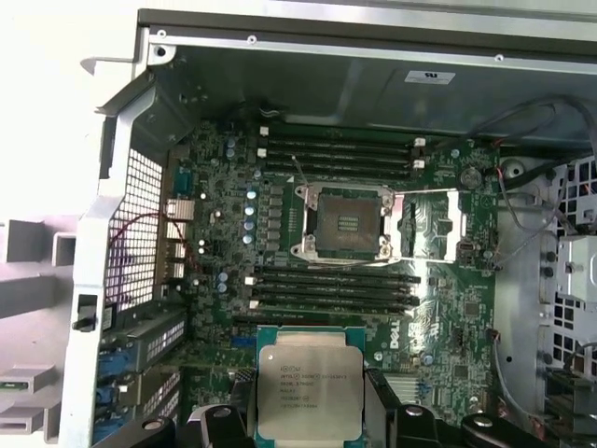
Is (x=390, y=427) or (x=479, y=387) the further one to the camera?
(x=479, y=387)

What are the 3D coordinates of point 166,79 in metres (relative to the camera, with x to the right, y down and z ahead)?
(-0.083, -0.093, 0.230)

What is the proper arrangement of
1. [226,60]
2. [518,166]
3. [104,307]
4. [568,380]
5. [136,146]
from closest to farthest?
[104,307], [226,60], [136,146], [568,380], [518,166]

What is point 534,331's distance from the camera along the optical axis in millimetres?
360

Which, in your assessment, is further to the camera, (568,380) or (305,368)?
(568,380)

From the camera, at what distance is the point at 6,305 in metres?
0.298

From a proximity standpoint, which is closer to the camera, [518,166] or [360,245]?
[360,245]

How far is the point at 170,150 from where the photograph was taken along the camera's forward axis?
1.046ft

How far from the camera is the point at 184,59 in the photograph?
0.740ft

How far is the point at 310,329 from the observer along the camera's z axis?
0.514 ft

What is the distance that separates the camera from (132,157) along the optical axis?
25.4 centimetres

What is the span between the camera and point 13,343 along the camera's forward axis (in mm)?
351

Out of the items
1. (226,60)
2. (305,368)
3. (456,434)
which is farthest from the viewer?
(226,60)

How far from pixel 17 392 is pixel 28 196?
0.189 m

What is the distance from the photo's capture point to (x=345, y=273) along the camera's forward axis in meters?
0.343

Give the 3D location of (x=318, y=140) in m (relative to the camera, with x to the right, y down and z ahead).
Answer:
(0.018, -0.083, 0.348)

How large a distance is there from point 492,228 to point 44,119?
45.5 centimetres

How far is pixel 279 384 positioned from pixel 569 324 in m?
0.317

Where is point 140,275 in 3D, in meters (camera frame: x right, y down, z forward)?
(-0.121, 0.036, 0.279)

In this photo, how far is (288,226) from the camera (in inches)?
13.56

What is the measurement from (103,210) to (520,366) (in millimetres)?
388

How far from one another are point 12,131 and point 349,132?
0.336 meters

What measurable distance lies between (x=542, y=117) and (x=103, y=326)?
0.341m
